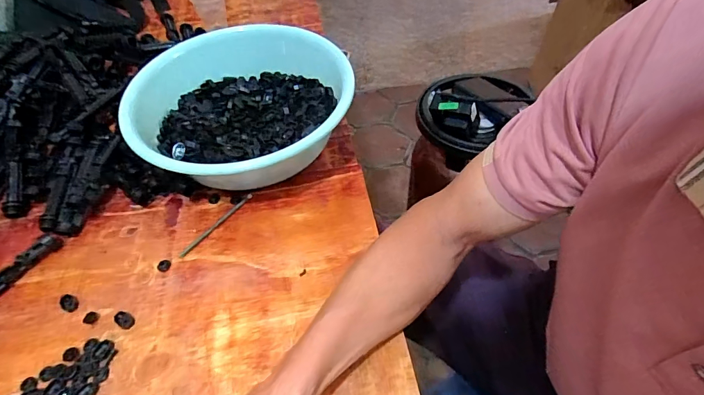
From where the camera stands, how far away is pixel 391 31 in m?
2.011

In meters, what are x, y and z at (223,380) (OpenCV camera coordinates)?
(-0.125, 0.179, 0.384)

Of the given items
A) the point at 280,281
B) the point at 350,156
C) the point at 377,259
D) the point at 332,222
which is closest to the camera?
the point at 377,259

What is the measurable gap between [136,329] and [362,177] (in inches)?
12.62

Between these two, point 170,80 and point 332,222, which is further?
point 170,80

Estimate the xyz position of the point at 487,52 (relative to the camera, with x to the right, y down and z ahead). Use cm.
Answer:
(63.8, -68.3, 184.9)

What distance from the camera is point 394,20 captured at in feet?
6.880

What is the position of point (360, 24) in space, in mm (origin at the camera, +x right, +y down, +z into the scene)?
(44, -887, 2015)

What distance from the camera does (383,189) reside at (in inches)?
52.89

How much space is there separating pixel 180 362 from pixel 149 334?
0.050m

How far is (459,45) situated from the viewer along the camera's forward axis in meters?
1.888

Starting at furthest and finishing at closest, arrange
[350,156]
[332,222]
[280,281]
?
[350,156] > [332,222] > [280,281]

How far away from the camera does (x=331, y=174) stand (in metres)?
0.546

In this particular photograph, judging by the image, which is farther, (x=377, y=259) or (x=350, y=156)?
(x=350, y=156)

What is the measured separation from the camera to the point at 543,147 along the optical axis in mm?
304

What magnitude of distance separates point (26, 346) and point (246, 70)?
0.459m

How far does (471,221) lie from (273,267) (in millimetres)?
230

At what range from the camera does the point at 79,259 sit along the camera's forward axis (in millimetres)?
479

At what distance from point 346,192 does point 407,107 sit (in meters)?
1.137

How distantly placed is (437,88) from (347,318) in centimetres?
54.9

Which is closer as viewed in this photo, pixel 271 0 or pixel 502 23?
pixel 271 0

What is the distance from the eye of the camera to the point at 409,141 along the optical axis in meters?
1.493

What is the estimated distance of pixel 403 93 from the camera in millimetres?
1668
